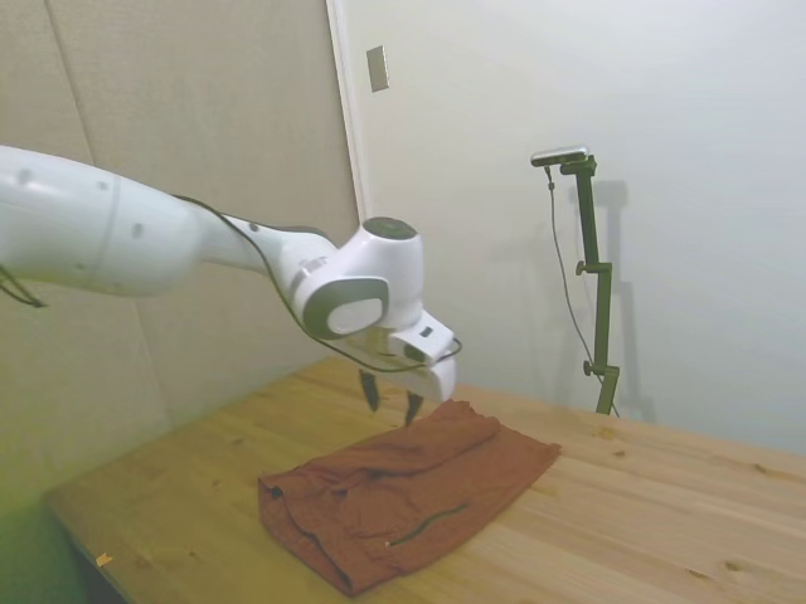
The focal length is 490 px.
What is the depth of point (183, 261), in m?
0.461
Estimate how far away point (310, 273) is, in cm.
58.7
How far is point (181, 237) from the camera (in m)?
0.453
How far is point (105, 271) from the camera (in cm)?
41.7
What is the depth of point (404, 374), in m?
0.718
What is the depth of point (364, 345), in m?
0.739
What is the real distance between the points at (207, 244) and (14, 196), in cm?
19.6
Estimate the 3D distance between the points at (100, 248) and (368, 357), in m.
0.411
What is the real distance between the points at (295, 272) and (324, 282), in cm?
5.6
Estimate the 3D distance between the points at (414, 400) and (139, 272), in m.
0.438
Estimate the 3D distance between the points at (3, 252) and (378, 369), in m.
0.477
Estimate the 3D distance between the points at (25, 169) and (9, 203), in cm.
3.1
